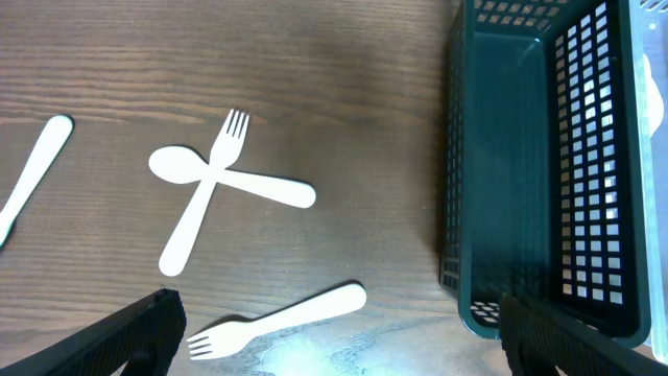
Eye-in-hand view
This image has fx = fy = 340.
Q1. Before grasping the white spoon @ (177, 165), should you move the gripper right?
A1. No

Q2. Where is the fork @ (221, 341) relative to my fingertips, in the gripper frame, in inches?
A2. 3.9 in left, then 6.9 in down, then 5.3 in forward

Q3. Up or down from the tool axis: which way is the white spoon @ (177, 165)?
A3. Down

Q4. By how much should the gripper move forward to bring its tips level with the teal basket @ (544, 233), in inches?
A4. 7.7 in

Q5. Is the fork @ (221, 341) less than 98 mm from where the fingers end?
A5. No

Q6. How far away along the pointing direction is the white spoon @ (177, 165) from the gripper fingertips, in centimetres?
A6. 22.4 cm

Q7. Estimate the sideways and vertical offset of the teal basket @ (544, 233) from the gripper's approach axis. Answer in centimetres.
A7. 19.6 cm right, then 10.5 cm down

